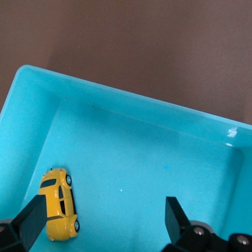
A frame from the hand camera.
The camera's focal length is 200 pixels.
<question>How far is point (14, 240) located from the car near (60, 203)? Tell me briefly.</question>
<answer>Estimated: 20.5 cm.</answer>
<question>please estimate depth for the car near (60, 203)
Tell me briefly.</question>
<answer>Maybe 28.8 cm.</answer>
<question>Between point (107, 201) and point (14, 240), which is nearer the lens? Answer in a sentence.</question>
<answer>Point (14, 240) is nearer the lens.</answer>
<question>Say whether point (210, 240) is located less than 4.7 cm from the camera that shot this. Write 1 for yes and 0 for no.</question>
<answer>0</answer>
